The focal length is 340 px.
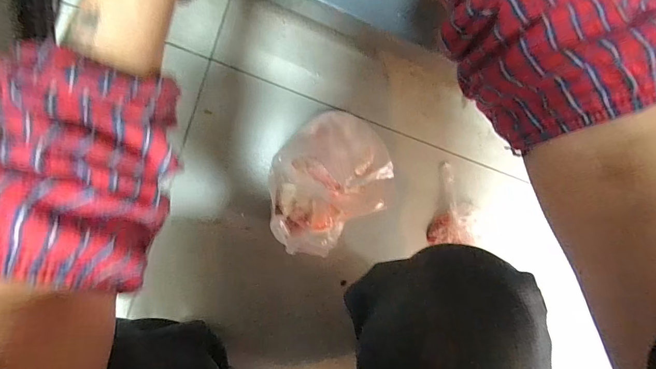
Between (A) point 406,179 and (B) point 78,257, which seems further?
(A) point 406,179

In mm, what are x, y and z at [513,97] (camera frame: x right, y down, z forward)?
(115, -54, 209)

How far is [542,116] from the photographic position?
20.1cm

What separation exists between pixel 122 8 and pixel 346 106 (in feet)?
1.37

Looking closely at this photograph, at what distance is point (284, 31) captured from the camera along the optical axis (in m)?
0.55

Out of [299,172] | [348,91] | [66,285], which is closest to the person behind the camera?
[66,285]

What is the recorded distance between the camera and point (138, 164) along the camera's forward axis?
195 millimetres

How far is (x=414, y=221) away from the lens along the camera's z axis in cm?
62.3

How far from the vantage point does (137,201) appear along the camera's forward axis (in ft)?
0.64

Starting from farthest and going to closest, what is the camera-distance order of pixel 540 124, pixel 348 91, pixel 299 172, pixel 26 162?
pixel 348 91 → pixel 299 172 → pixel 540 124 → pixel 26 162

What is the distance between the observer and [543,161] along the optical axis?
210mm

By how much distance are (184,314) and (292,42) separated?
1.634 feet

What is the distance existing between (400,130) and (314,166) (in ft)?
0.60

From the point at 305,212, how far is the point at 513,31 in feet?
1.24

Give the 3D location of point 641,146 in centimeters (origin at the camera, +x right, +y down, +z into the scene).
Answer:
(16.0, -1.9, 17.3)

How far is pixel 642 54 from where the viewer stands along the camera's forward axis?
0.17 meters

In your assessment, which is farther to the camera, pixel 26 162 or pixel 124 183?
pixel 124 183

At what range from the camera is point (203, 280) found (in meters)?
0.59

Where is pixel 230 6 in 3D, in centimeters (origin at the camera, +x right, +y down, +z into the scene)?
(-15.1, -27.5, 52.3)

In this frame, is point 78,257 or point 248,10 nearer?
point 78,257

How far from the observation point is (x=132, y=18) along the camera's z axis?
0.628 feet

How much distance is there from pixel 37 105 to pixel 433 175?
0.56 m

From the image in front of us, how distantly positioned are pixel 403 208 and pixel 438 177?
0.08 m
